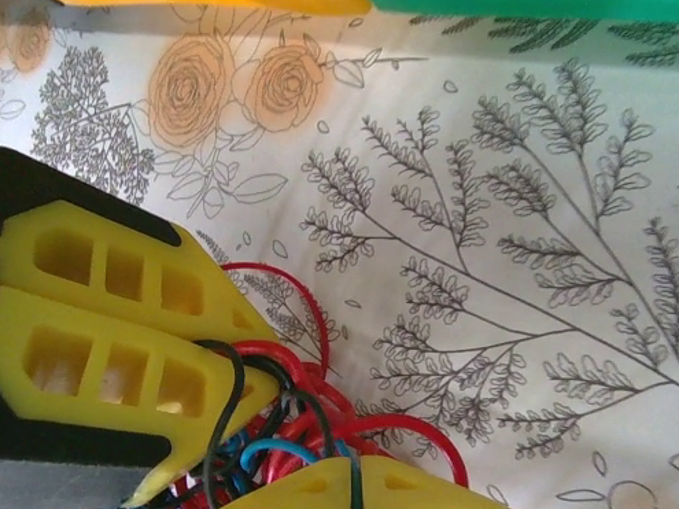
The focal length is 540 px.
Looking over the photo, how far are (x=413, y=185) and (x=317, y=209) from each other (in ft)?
0.096

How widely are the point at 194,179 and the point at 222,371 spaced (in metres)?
0.091

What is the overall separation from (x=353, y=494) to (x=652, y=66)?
0.341 feet

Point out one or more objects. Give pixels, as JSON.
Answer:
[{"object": "cables", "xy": [305, 420]}]

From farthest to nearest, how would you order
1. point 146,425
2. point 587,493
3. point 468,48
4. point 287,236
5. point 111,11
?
point 111,11
point 287,236
point 468,48
point 587,493
point 146,425

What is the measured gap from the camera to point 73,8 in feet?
0.732

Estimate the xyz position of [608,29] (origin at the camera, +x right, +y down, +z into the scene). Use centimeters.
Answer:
(5.9, -4.9, 11.7)

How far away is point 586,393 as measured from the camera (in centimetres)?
11.2

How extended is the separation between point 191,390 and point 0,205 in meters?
0.046

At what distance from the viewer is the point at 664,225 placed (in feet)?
0.353

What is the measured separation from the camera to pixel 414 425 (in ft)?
0.405

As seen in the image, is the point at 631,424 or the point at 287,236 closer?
the point at 631,424

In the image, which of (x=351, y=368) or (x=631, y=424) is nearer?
(x=631, y=424)

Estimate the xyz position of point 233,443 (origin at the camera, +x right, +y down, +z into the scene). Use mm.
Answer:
(-22, 40, 112)

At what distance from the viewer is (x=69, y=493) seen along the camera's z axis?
91 mm

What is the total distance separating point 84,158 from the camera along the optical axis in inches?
8.32

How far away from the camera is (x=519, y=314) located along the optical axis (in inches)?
4.76

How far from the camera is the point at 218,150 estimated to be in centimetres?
17.4
